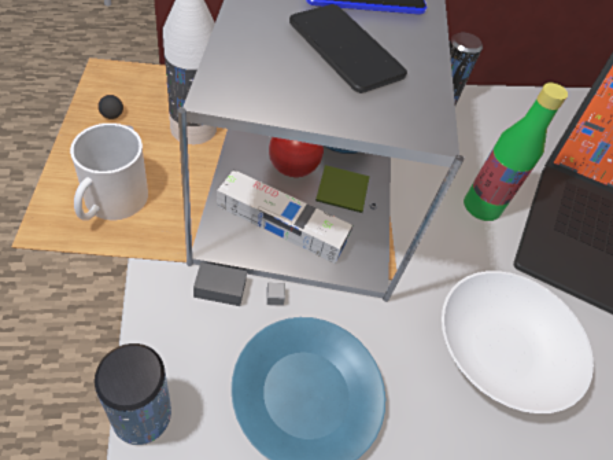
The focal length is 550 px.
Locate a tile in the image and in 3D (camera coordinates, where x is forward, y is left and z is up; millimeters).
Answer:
(343, 188), at (822, -55, 62)

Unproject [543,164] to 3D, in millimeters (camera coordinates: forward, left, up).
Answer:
(945, -400, 112)

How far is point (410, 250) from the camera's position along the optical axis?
0.644m

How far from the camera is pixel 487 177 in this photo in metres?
0.797

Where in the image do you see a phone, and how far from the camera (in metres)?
(347,48), 0.586 metres

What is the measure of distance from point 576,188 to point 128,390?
2.459 feet

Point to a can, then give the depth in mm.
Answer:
[135, 393], 508 mm

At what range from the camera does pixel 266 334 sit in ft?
2.206

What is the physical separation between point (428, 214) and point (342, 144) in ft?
0.435

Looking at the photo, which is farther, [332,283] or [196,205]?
[196,205]

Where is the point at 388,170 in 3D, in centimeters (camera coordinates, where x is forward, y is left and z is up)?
(86.3, -12.9, 9.3)

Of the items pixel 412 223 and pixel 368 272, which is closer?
pixel 368 272

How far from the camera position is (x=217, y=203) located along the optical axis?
77.1cm

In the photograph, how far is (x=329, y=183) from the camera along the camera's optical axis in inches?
32.46

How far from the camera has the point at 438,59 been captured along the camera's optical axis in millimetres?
609

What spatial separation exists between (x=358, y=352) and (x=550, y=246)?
35.1 cm

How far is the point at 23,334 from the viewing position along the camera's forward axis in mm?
1275

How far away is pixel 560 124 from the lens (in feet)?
3.324

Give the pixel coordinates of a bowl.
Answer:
[517, 342]

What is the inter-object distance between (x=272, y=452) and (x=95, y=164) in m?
0.458
